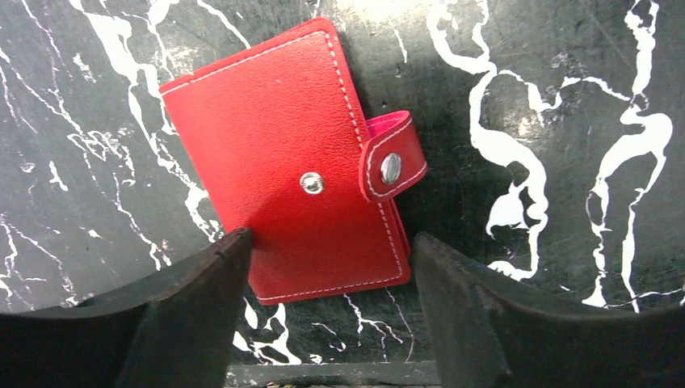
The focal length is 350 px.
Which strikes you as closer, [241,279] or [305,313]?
[241,279]

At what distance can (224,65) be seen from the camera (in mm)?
121

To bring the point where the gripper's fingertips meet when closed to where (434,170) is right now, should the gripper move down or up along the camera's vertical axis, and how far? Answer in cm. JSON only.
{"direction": "up", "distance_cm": 2.8}

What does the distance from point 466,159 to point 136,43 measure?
0.476 ft

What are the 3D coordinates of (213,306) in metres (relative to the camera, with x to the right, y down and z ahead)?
(-0.037, 0.033, 0.106)

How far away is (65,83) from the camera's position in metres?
0.16

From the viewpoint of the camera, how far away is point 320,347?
189 millimetres

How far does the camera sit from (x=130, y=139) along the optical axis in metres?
0.16

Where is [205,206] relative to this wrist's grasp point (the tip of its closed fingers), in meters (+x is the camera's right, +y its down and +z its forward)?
(-0.061, -0.013, 0.021)

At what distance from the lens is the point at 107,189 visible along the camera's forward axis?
0.18 m

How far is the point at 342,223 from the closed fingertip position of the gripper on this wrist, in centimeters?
1.7

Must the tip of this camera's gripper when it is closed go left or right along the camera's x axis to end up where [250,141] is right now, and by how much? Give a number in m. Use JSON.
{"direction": "left", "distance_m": 0.030}

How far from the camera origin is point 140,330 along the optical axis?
0.220 ft

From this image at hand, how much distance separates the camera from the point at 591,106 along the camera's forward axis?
0.12m

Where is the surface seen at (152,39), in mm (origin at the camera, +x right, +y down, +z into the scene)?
(-77, -66, 144)

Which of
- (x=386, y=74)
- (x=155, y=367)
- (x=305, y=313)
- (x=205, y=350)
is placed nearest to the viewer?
(x=155, y=367)

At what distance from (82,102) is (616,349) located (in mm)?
206

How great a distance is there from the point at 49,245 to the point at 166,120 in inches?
4.80

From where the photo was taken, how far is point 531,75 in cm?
12.1

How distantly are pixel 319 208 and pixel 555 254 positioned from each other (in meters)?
0.10

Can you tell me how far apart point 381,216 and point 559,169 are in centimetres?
6.9

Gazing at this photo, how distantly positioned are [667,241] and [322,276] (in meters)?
0.13

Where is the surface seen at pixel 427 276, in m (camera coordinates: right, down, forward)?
(0.034, 0.029, 0.129)

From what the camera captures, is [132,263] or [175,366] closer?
[175,366]

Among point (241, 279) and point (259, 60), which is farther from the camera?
point (241, 279)

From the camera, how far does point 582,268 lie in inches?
5.62

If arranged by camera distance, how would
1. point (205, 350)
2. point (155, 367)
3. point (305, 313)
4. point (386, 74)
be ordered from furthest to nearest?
point (305, 313) > point (386, 74) > point (205, 350) > point (155, 367)
